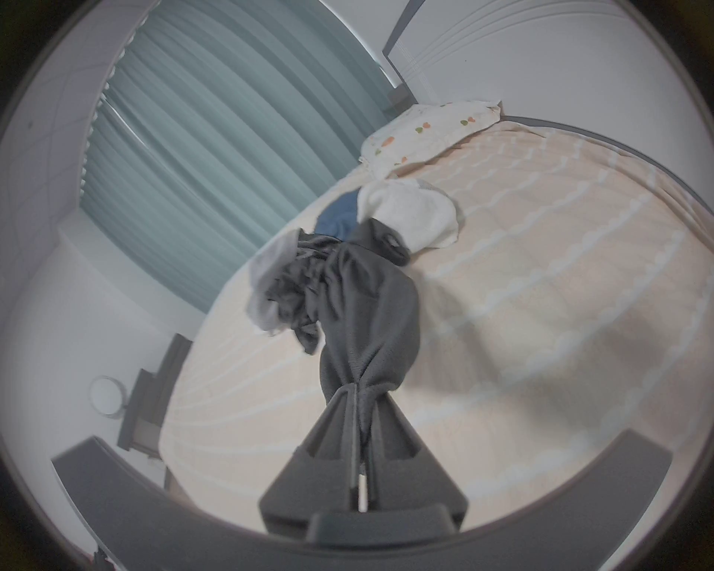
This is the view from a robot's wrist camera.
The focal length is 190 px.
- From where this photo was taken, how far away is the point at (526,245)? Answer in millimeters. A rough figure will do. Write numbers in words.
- One hundred eighty millimetres.
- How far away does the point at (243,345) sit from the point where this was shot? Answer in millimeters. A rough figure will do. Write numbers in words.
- Five hundred nine millimetres.
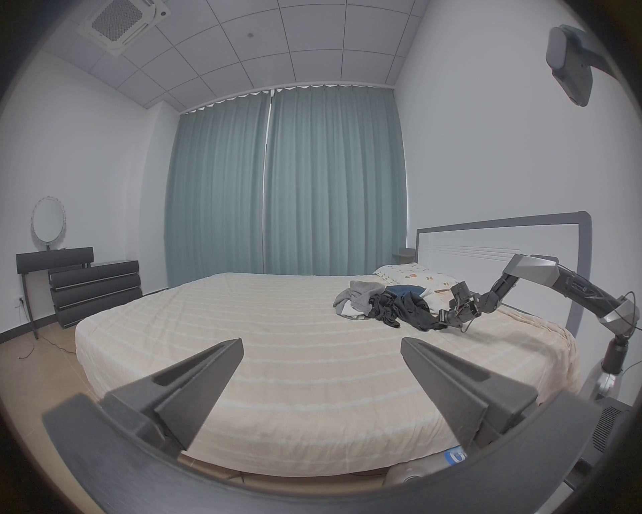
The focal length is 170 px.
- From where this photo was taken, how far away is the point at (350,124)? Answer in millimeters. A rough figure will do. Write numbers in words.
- One thousand eight hundred eleven millimetres.
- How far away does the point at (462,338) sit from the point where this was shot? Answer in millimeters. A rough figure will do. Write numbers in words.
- Four hundred fifty-two millimetres.
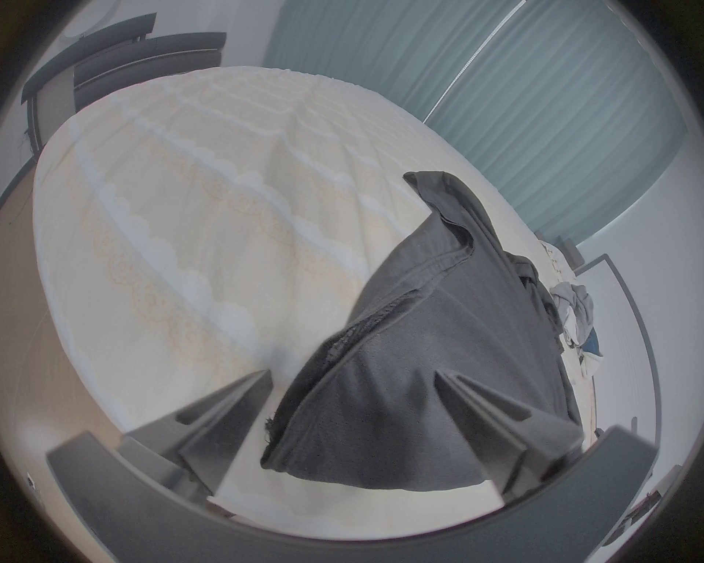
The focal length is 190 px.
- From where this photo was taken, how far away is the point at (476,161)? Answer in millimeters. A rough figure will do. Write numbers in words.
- One thousand one hundred nineteen millimetres.
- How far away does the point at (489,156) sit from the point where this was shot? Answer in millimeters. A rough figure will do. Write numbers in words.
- One thousand forty-seven millimetres.
